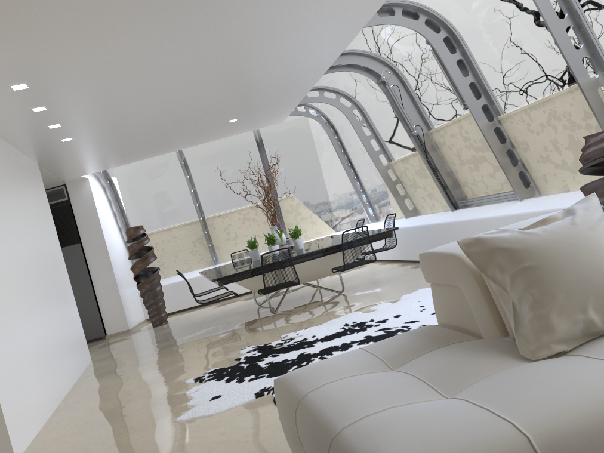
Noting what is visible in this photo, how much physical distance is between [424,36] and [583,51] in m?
1.84

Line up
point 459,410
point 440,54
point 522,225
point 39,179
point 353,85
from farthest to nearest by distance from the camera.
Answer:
point 353,85
point 39,179
point 440,54
point 522,225
point 459,410

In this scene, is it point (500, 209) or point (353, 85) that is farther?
point (353, 85)

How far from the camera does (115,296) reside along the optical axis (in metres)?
9.61

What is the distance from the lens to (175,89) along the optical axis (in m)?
5.77

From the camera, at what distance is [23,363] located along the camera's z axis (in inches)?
181

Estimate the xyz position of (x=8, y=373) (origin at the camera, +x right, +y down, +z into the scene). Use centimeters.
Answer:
(-231, 115, 416)

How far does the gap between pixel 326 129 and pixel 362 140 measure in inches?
57.2

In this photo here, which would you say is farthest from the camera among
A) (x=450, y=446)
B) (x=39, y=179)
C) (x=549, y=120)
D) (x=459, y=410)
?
(x=39, y=179)

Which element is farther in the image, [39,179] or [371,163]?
[371,163]

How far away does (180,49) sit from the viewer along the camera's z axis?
4.68 m

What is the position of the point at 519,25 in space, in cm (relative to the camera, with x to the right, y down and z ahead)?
(214, -197, 522)

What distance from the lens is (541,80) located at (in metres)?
5.34

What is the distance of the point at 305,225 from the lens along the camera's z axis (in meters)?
11.0

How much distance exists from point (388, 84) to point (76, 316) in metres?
5.39

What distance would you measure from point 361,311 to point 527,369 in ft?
13.7

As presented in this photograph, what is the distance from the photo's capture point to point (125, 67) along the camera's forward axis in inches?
187

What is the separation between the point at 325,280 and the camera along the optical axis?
31.3ft

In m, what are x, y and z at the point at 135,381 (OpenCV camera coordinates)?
(-1.72, 1.60, 5.45)

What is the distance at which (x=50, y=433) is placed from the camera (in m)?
4.36

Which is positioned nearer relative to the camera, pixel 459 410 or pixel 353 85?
pixel 459 410

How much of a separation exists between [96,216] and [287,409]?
27.0 feet

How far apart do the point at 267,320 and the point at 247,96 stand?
295 cm
